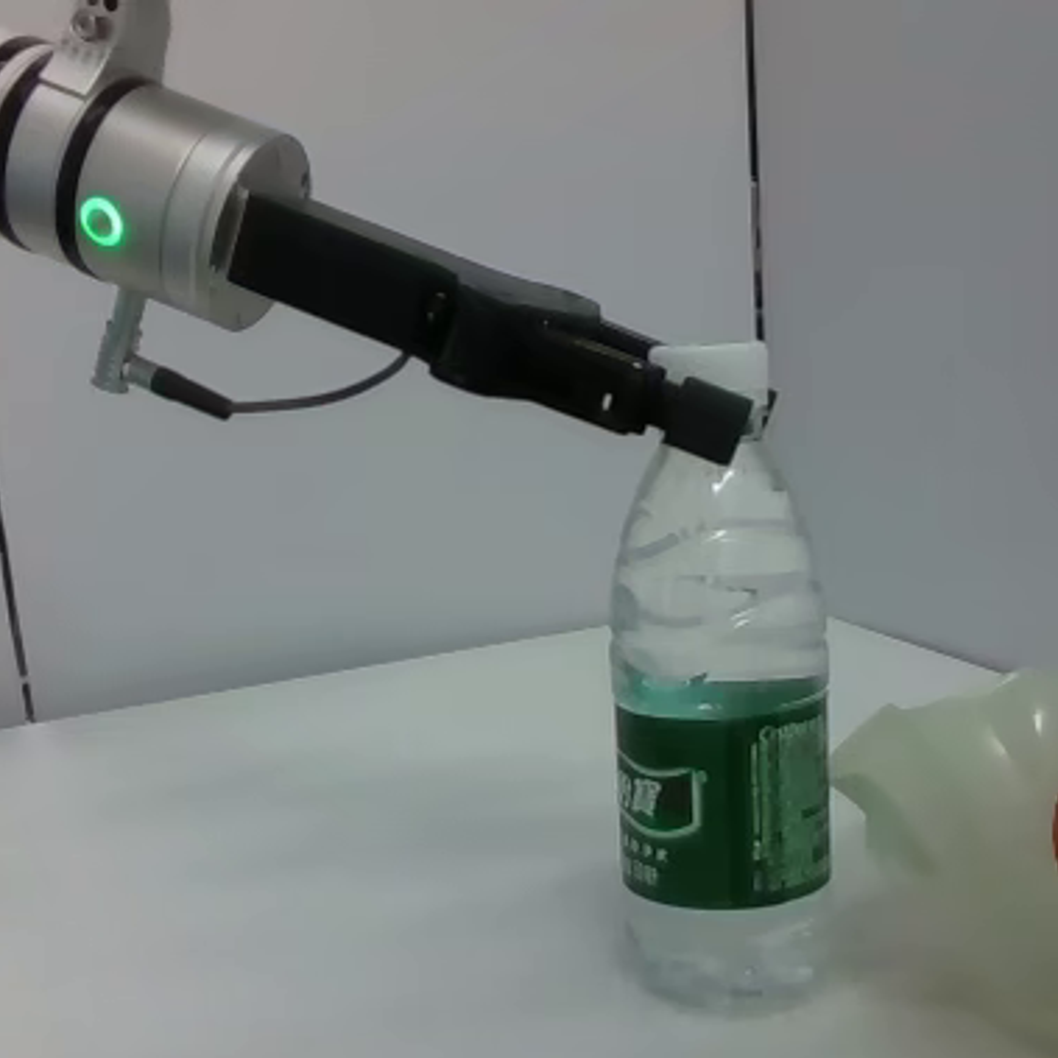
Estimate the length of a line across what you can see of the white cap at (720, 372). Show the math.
Actual size ≈ 2.7 cm
Endpoints: (665, 372), (769, 372)
Size in pixels = 769 − 665 = 104 px
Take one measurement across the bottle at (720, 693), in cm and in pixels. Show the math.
Actual size ≈ 18.2 cm
Endpoints: (715, 347), (725, 1009)
Size in pixels = √((725 − 715)² + (1009 − 347)²) = 662 px
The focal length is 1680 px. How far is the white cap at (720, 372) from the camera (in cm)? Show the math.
Distance from the camera = focal length × actual size ÷ size in pixels = 1680 × 2.7 ÷ 104 = 43.6 cm
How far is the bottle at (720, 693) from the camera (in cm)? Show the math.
Distance from the camera = focal length × actual size ÷ size in pixels = 1680 × 18.2 ÷ 662 = 46.2 cm
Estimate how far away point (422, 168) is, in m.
0.834
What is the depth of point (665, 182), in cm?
87.5
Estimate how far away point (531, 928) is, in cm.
53.7
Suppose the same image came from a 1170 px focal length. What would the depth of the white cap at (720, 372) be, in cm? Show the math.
Distance from the camera = focal length × actual size ÷ size in pixels = 1170 × 2.7 ÷ 104 = 30.4 cm
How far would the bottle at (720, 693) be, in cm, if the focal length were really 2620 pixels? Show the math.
Distance from the camera = focal length × actual size ÷ size in pixels = 2620 × 18.2 ÷ 662 = 72.0 cm
